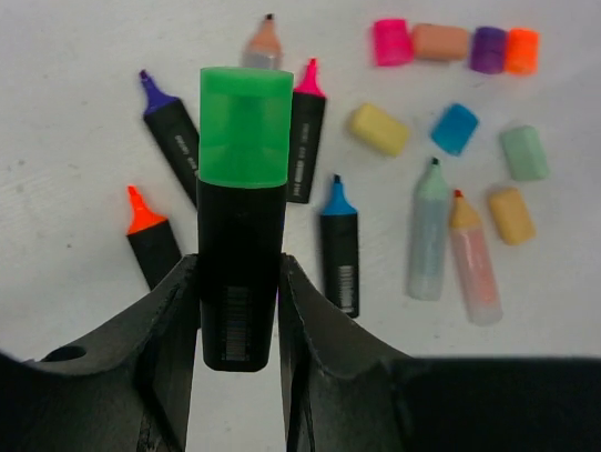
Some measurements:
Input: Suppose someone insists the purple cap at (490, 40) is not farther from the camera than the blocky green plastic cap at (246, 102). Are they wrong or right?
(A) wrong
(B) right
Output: (A)
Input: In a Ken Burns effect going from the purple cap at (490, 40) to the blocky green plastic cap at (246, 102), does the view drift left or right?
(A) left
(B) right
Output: (A)
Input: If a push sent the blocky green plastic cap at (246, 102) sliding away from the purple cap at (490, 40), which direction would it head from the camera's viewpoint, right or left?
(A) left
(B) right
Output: (A)
